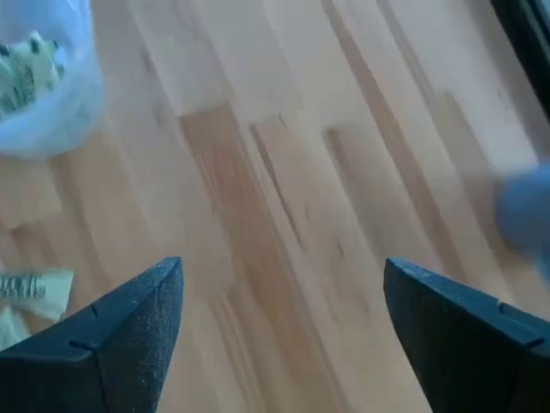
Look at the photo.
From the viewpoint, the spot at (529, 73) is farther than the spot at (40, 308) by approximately 10.3cm.
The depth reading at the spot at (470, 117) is 29.9cm.
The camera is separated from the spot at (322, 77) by 27.6cm.
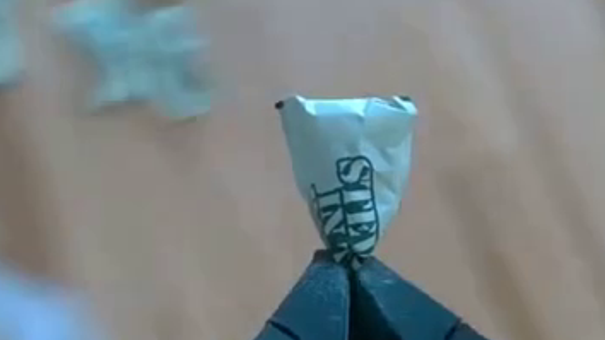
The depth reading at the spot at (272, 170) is 26.1cm.
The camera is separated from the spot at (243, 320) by 24.6cm.
